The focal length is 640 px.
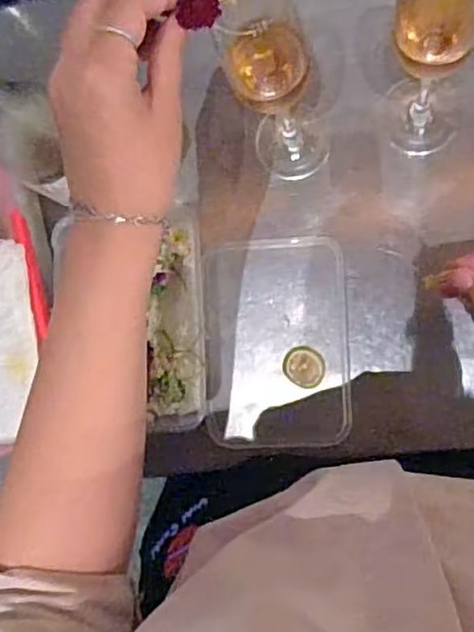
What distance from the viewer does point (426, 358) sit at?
52.5 centimetres

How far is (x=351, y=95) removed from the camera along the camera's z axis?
0.554 metres

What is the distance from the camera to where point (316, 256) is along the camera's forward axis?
1.790 ft

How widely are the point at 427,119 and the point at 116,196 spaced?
0.322 metres

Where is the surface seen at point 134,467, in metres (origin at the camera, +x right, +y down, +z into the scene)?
(-0.057, 0.085, 0.355)

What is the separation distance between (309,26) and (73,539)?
46.5cm

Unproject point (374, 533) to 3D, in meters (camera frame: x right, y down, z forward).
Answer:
(0.066, 0.104, 0.299)

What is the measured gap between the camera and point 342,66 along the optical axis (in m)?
0.560

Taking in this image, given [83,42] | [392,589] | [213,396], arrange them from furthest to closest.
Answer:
1. [213,396]
2. [83,42]
3. [392,589]

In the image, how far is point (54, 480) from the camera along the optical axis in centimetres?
33.3

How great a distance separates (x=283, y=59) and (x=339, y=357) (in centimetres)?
23.9

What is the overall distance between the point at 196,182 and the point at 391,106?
7.10 inches

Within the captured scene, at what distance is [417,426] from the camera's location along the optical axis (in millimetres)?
524

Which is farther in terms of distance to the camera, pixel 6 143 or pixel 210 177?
pixel 210 177

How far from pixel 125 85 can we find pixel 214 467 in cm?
34.0

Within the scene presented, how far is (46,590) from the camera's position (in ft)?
1.050

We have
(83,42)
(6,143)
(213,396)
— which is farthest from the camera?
(213,396)

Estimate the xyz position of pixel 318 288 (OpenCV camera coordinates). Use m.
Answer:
(0.069, -0.023, 0.543)

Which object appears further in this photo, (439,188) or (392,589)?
(439,188)

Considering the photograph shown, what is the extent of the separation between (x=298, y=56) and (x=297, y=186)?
0.148 m

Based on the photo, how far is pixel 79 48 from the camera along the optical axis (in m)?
0.309

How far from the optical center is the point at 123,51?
30.6cm

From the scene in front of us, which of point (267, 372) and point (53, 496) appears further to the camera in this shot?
point (267, 372)
